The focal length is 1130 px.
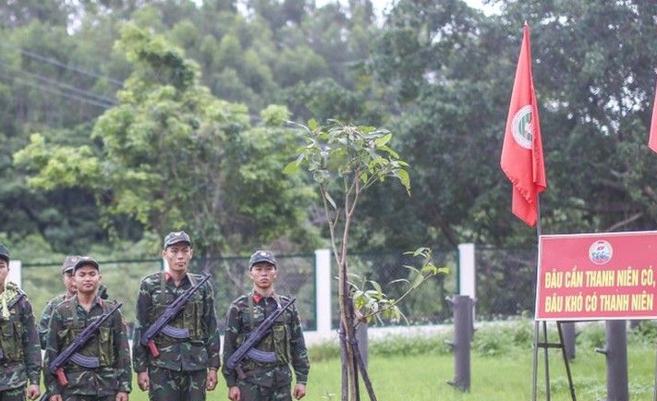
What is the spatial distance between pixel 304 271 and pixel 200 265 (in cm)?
155

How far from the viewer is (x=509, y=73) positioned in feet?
73.6

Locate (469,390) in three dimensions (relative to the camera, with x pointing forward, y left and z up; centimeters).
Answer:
(1233, -153, -206)

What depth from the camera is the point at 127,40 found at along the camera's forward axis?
2442cm

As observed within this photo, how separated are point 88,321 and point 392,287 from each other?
9721 millimetres

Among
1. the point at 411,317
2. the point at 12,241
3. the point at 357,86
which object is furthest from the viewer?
the point at 12,241

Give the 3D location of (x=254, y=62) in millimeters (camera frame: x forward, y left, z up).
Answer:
(40650, 2674, 4988)

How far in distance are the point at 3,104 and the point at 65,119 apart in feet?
7.11

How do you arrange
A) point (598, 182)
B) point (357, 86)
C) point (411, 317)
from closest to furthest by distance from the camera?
point (411, 317)
point (598, 182)
point (357, 86)

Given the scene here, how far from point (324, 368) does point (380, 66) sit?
35.7 feet

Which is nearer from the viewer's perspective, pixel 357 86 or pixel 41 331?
pixel 41 331

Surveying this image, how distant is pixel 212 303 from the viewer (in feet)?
29.2

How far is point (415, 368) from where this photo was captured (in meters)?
14.1

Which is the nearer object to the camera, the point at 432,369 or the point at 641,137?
the point at 432,369

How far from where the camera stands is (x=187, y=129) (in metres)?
23.1

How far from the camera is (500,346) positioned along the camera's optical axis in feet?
51.1

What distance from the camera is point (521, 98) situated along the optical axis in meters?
8.42

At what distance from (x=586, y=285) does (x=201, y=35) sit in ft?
120

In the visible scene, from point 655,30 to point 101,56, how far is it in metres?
26.2

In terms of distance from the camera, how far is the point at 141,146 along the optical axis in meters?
23.1

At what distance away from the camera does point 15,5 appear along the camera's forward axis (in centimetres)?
4489

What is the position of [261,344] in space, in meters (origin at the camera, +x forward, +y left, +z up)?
(8.58, 0.52, -1.10)
